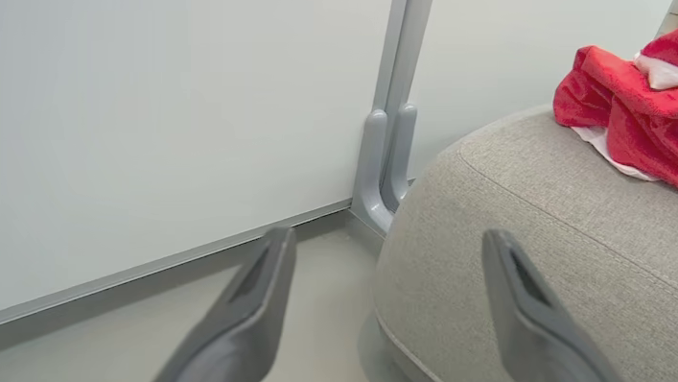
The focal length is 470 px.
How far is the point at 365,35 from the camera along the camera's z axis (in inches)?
24.64

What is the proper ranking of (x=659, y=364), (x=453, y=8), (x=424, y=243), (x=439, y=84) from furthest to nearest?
(x=439, y=84) → (x=453, y=8) → (x=424, y=243) → (x=659, y=364)

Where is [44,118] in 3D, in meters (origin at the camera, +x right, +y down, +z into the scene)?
(-0.262, -0.064, 0.441)

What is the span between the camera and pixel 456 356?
0.431 metres

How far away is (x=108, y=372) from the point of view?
541mm

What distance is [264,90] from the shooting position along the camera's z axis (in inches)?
22.46

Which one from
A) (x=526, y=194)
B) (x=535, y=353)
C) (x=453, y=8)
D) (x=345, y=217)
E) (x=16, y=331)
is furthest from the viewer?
(x=345, y=217)

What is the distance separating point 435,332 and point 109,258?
37.8 centimetres

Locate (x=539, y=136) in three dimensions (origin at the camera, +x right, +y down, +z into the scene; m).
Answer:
(0.193, -0.052, 0.441)

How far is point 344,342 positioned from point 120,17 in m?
0.448

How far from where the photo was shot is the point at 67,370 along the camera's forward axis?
21.14 inches

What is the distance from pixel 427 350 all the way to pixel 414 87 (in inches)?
16.75

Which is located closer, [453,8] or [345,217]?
[453,8]

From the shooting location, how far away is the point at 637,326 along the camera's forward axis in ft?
1.021

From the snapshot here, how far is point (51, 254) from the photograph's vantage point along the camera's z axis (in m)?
0.507

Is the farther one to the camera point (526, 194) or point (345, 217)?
point (345, 217)

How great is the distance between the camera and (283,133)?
0.623 meters

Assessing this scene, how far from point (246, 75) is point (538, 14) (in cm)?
57.4

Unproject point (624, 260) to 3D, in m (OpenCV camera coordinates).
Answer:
(0.211, 0.051, 0.329)

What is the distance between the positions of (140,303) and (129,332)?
47 millimetres

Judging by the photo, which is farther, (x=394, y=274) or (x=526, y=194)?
(x=394, y=274)

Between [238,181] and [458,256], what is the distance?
320 mm

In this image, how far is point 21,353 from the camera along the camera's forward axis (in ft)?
1.794
